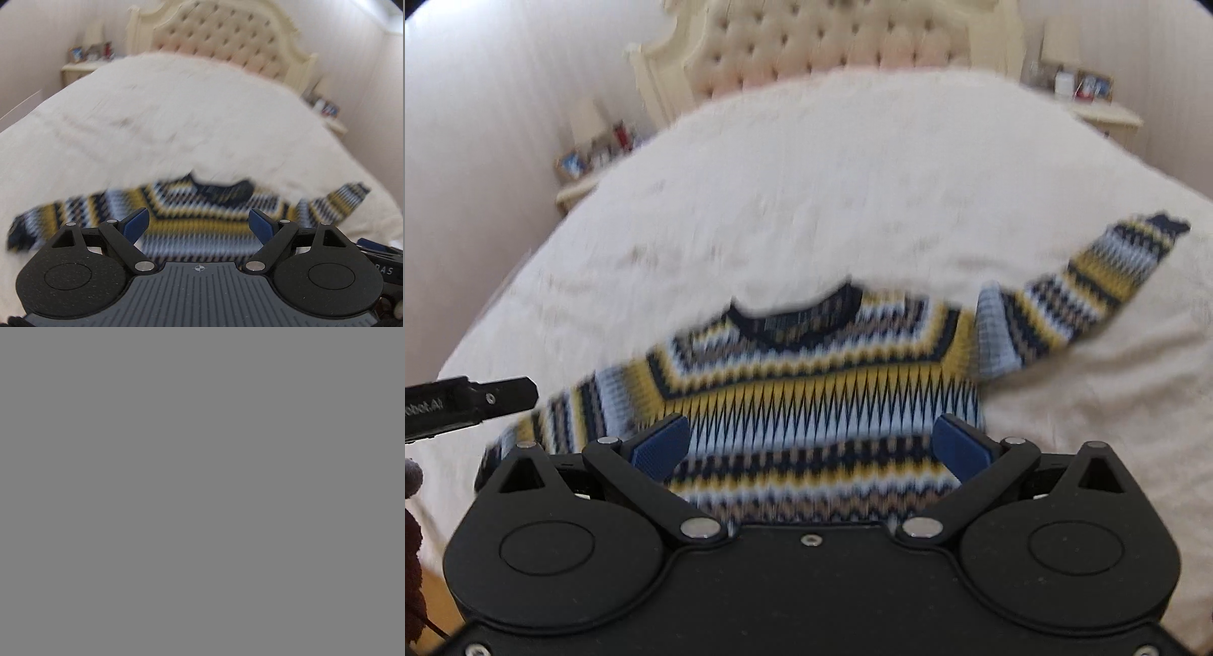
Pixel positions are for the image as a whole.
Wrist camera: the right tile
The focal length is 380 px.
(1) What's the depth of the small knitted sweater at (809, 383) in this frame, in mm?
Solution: 396 millimetres
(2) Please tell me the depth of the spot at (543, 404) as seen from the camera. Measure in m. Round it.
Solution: 0.44 metres
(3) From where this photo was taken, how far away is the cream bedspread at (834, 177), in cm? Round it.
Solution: 71 centimetres
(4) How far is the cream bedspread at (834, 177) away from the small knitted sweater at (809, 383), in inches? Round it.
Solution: 19 inches
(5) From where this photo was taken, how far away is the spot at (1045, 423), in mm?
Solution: 301 millimetres
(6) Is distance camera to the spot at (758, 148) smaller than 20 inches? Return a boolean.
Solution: False
